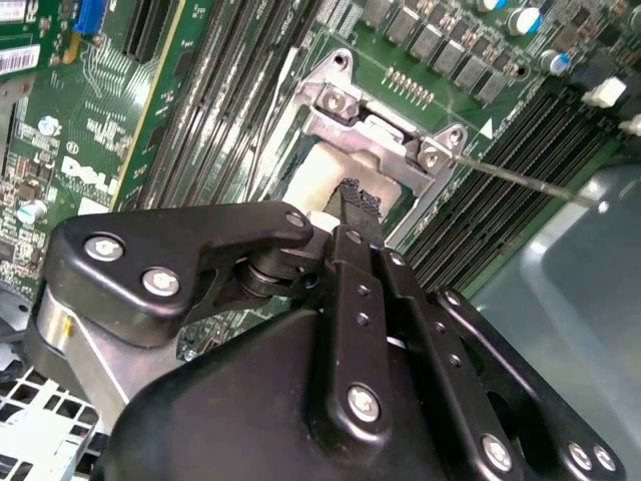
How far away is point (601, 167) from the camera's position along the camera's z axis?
17.1 cm

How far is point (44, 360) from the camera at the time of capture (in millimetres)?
77

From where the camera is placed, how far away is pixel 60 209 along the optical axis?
187 mm

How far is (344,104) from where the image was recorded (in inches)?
5.99

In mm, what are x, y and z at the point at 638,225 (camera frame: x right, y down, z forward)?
(121, -5, 148)

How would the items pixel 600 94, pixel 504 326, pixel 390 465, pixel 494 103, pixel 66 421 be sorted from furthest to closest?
pixel 66 421, pixel 504 326, pixel 494 103, pixel 600 94, pixel 390 465

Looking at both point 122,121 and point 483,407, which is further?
point 122,121

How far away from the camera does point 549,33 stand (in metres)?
0.143

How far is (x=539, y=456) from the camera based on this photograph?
0.082m

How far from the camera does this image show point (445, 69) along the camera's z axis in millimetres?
144

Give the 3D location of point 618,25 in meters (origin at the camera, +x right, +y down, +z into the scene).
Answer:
(0.108, -0.076, 0.141)

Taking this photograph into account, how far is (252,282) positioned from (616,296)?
5.22 inches

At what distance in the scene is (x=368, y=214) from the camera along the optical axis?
14.8 centimetres

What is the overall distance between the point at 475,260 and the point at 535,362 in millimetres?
53

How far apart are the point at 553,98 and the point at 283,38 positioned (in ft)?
0.346

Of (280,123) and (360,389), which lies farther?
(280,123)

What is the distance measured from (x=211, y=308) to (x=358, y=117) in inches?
3.85
